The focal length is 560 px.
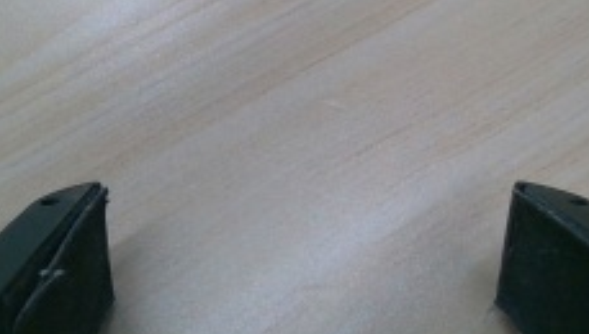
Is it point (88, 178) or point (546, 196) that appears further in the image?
point (88, 178)

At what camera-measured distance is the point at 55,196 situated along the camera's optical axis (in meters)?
0.084

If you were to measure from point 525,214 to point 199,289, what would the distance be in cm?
5.8

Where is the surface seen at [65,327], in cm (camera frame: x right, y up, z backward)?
(-3.1, -2.2, -7.3)

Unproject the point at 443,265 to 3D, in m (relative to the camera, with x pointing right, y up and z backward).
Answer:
(0.029, -0.019, -0.110)

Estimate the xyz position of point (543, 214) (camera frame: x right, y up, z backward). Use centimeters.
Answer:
(3.4, -0.7, -7.9)

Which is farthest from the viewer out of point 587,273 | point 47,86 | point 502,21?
point 502,21

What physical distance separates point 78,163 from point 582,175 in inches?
4.23

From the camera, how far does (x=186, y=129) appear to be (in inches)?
4.82

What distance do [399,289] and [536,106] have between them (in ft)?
0.187

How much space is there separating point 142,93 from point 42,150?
0.084 feet

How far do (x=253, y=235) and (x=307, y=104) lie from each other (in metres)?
0.035

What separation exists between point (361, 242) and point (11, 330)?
69mm

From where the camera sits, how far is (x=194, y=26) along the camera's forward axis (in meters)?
0.138

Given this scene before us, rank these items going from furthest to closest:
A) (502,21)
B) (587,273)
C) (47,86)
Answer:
1. (502,21)
2. (47,86)
3. (587,273)

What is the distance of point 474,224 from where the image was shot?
11.6cm

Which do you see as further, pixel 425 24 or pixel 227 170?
pixel 425 24

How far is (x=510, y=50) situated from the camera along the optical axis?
0.462 ft

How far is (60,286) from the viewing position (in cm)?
7.1

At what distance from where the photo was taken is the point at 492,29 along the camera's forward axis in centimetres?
14.4

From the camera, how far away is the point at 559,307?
77mm

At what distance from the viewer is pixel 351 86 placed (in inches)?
5.19

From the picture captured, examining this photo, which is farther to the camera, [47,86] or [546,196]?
[47,86]
